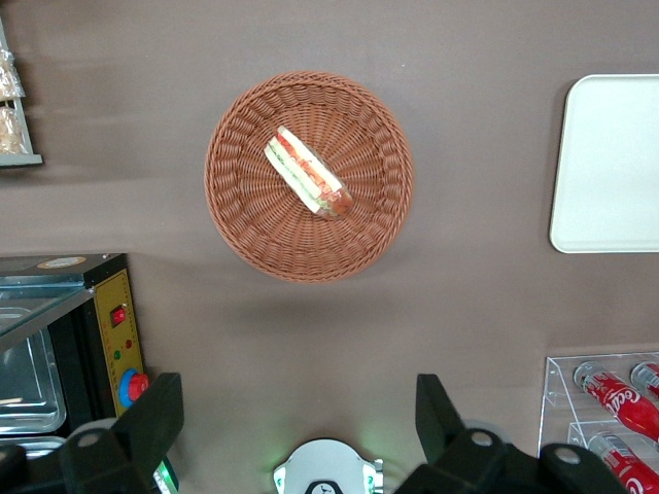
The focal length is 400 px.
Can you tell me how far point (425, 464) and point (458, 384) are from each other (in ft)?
2.187

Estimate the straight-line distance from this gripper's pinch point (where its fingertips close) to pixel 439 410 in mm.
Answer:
62

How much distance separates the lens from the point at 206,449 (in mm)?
725

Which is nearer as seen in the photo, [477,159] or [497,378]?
[477,159]

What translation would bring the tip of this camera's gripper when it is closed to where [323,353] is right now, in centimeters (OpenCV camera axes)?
(-0.2, 12.0, 51.6)

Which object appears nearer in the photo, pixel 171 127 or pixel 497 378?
pixel 171 127

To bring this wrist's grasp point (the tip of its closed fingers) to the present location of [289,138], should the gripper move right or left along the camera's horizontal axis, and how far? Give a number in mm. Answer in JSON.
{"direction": "left", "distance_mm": 45}

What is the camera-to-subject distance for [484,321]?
2.194ft

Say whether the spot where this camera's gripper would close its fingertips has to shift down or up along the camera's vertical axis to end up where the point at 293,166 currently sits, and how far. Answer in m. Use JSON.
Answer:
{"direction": "up", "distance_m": 0.165}

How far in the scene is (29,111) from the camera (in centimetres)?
58.1

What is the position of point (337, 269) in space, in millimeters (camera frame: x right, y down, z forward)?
(7, 25, 598)

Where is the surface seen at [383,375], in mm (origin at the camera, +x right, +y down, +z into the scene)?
(89, 213, 691)

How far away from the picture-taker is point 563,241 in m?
0.632

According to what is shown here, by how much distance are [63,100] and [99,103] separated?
0.169 ft

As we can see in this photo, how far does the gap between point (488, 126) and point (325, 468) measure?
60.3cm

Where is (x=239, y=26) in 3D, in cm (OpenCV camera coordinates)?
(-13.0, -31.7, 55.6)

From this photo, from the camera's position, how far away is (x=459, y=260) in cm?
64.2

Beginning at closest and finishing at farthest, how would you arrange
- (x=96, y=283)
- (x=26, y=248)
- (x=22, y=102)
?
(x=96, y=283), (x=22, y=102), (x=26, y=248)

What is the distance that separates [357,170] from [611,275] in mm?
452

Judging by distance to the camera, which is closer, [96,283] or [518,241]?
[96,283]

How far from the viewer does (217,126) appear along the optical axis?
21.17 inches

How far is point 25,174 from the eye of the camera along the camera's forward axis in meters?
0.602

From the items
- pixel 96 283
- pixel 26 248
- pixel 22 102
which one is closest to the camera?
pixel 96 283

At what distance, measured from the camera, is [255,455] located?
2.392ft

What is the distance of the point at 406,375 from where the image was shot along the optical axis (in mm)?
692

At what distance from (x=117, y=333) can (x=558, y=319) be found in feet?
2.311

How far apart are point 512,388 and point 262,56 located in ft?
2.230
